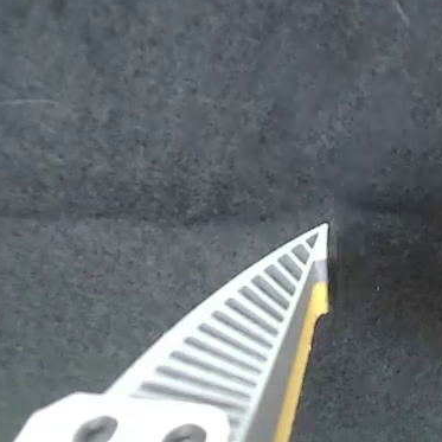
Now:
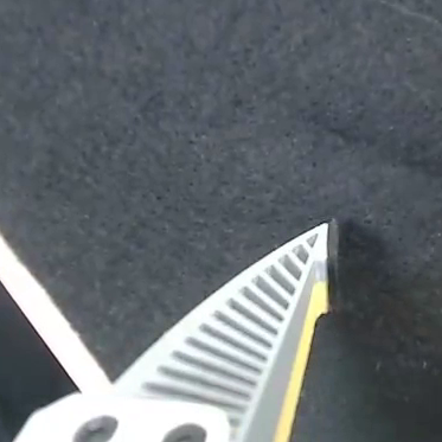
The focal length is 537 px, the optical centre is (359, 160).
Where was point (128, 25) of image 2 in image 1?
out of view
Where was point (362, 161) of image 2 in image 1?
[58, 231]
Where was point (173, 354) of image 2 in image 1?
on the gripper
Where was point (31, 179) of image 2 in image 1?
out of view
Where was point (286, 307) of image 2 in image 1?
on the gripper
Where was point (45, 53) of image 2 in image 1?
out of view
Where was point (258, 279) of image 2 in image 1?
on the gripper
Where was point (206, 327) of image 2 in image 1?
on the gripper
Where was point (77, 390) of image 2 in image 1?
out of view
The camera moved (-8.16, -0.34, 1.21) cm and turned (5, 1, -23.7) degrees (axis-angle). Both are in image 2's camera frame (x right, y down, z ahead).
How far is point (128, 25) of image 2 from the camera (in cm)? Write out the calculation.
Same point in image 1: out of view, so can't triangulate
Estimated depth ~ 12.6 cm
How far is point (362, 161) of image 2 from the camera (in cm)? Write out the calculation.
Same point in image 1: (58, 231)
Lens distortion: small
Corrected for the turn = (58, 231) rotated by (-5, -1, 23.7) degrees = (31, 147)
Shift in x = 31 - 362 = -331 px
Pixels from centre = 31 - 359 = -328 px
Depth = (focal length * move right - pixels from centre * move ahead) / shift = (537 * (-8.16) - (-328) * 1.21) / (-331) = (-4381.92 - (-396.88)) / (-331) = -3985.04 / (-331) = 12.0 cm
